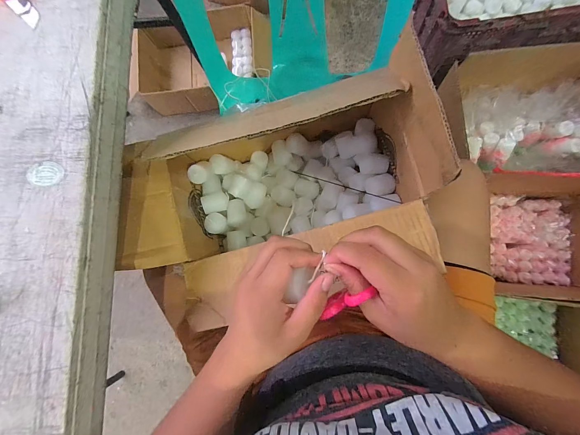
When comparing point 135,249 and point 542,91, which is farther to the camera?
point 542,91

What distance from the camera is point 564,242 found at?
0.74 meters

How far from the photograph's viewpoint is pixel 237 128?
0.35 m

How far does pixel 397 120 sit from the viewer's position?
38.6 cm

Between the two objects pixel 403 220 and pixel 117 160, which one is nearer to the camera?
pixel 117 160

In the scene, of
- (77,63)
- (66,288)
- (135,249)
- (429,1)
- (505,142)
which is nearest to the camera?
(66,288)

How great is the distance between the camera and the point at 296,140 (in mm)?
528

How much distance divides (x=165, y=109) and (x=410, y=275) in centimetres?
109.6

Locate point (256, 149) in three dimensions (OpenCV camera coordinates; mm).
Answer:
(-69, -139, 544)

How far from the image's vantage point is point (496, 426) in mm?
190

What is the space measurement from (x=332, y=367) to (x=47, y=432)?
292 mm

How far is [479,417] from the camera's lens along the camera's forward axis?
19.9cm

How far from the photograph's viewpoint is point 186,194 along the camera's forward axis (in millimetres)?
445

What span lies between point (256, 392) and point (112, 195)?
11.83 inches

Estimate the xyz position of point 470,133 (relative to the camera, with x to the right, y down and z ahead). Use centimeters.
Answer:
(47.0, -22.0, 69.5)

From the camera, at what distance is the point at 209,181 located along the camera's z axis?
20.62 inches

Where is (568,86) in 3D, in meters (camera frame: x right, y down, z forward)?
(0.699, -0.328, 0.669)

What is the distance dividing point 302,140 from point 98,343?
0.44m

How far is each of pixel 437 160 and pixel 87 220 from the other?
0.39 metres

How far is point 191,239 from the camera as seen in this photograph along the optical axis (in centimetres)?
41.9

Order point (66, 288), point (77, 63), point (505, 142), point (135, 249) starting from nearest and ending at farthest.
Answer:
point (66, 288) → point (77, 63) → point (135, 249) → point (505, 142)

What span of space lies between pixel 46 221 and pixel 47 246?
0.03 meters
